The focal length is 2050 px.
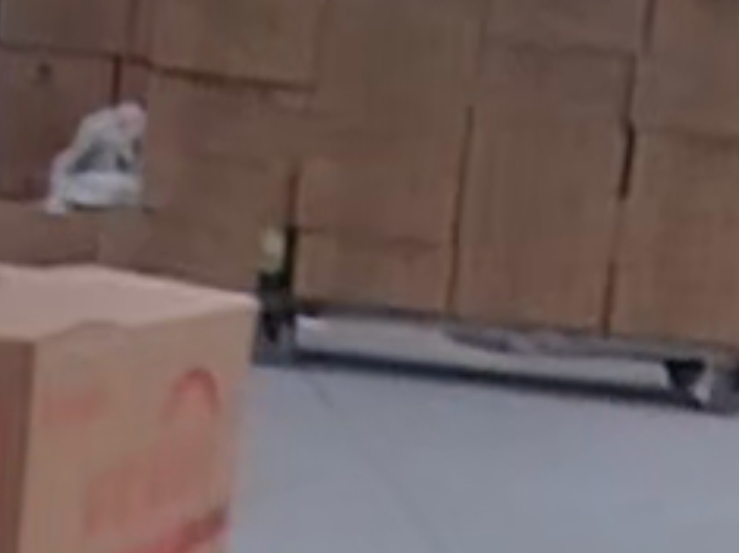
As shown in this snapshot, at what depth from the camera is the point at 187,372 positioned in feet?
6.468

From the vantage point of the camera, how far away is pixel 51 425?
1.628 meters

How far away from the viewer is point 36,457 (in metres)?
1.604

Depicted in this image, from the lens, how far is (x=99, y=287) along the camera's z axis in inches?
75.37

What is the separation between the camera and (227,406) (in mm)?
2084

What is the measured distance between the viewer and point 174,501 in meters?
1.952

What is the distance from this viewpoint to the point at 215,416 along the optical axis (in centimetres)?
204.7

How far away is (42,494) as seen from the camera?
5.313ft

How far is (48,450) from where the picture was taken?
1.624 meters
